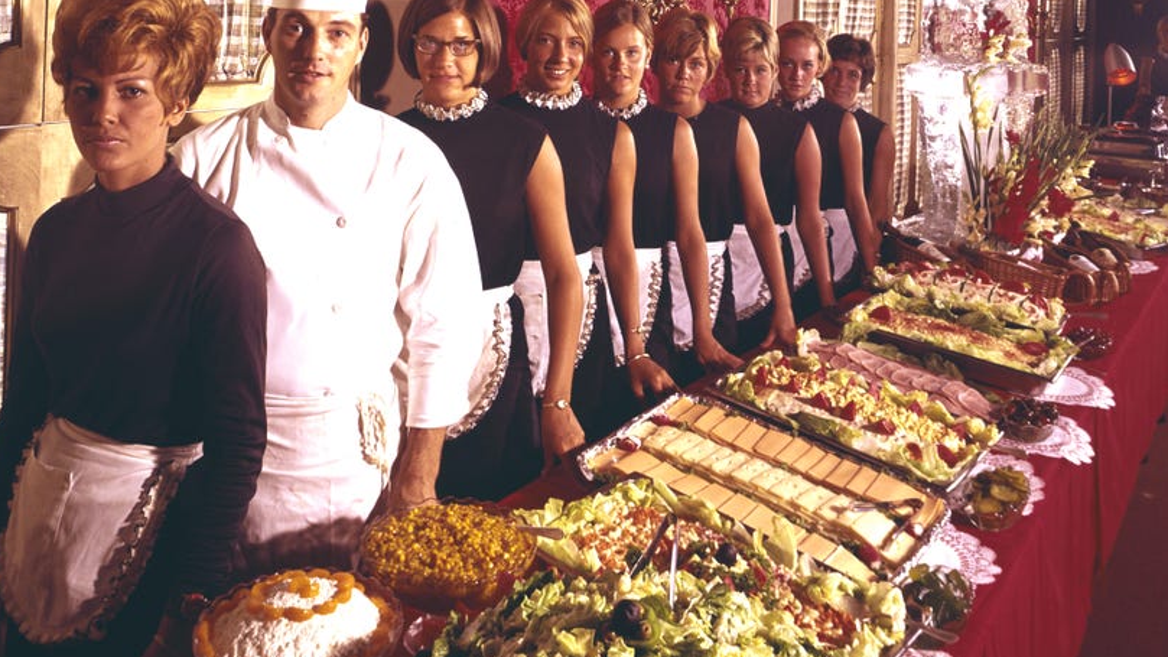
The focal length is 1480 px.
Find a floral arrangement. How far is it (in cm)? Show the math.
Pixel: (1020, 176)
Opposite edges: (996, 243), (1041, 114)
Size in pixels = sqrt((1041 - 996)**2 + (243 - 114)**2) = 137 px
Real size ~ 38.7 cm
Depth = focal length * real size / size in pixels = 1480 * 38.7 / 137 = 418.1 cm
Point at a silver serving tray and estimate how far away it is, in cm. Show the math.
Pixel: (770, 420)
Opposite edges: (617, 429), (949, 519)
Size in pixels = sqrt((949 - 617)**2 + (519 - 429)**2) = 344 px
Real size ~ 57.7 cm
Depth = focal length * real size / size in pixels = 1480 * 57.7 / 344 = 248.2 cm
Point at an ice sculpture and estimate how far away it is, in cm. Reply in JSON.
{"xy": [969, 83], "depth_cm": 415.8}
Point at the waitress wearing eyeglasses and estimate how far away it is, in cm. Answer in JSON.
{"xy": [501, 240], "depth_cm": 269.9}
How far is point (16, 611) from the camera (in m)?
2.12
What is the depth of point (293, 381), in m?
2.21
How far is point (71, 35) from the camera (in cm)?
193.6
